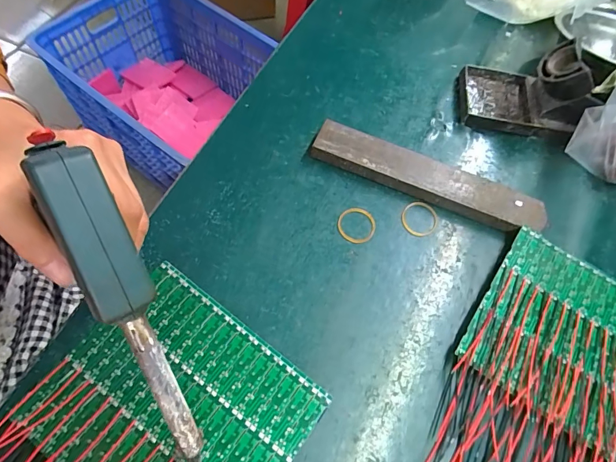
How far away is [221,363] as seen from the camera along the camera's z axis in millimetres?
255

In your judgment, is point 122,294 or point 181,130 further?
point 181,130

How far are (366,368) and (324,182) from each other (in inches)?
6.08

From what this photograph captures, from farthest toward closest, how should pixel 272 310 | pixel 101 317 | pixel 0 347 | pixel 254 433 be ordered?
pixel 0 347, pixel 272 310, pixel 254 433, pixel 101 317

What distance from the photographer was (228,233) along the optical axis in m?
0.31

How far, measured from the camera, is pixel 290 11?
1114 millimetres

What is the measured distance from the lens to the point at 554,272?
0.989 feet

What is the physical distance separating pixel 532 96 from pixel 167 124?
94.5 cm

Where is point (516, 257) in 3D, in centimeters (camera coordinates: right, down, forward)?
(16.2, 2.0, 30.4)

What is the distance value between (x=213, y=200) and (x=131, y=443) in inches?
7.04

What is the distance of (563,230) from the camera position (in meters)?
0.34

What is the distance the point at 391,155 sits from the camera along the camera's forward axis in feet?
1.10

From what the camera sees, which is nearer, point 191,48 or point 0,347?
point 0,347

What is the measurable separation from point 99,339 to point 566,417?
30.9cm

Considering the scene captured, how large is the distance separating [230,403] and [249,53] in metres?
0.97

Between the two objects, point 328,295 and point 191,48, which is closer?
point 328,295

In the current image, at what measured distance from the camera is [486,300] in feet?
0.95

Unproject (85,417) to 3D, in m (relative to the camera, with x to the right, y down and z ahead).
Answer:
(-0.133, 0.112, 0.235)

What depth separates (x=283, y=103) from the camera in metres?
0.37

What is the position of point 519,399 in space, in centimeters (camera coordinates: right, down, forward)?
(14.1, 11.3, 26.0)

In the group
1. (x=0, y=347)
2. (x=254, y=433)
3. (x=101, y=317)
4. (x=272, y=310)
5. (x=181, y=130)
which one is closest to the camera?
(x=101, y=317)

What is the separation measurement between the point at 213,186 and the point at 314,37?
20.6 cm

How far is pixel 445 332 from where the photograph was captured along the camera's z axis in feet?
0.94
